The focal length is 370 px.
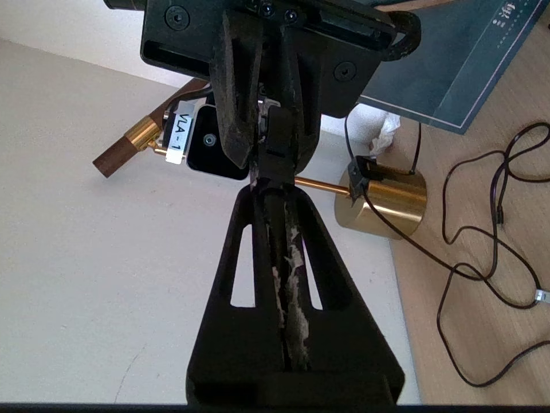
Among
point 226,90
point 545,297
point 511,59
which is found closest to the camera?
point 226,90

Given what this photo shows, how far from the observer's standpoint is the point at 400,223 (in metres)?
0.62

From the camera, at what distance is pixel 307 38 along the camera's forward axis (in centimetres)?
16.7

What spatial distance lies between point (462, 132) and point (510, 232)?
17.4 centimetres

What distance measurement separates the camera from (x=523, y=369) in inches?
15.66

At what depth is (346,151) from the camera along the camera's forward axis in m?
0.82

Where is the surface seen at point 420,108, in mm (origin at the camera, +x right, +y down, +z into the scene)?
(200, -137, 539)

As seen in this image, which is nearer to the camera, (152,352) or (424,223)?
(152,352)

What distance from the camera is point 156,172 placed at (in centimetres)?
63.7

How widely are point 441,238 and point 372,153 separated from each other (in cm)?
27.3

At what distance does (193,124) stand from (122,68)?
62.5 cm

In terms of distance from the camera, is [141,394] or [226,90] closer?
[226,90]

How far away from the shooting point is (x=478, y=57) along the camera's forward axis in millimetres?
498

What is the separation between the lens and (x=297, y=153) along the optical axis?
12.6cm

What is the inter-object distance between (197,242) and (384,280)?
316 millimetres

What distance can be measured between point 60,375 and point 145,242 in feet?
0.68

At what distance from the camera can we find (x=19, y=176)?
0.55 metres

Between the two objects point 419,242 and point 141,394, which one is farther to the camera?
point 419,242

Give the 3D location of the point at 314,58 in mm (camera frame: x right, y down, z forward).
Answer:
(16, -62, 159)

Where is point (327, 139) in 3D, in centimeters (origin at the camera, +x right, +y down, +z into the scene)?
(11.2, -14.6, 82.8)

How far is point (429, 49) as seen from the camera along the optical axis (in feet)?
1.60

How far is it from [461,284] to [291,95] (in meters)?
0.45

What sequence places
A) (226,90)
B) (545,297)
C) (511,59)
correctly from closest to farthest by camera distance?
(226,90), (545,297), (511,59)
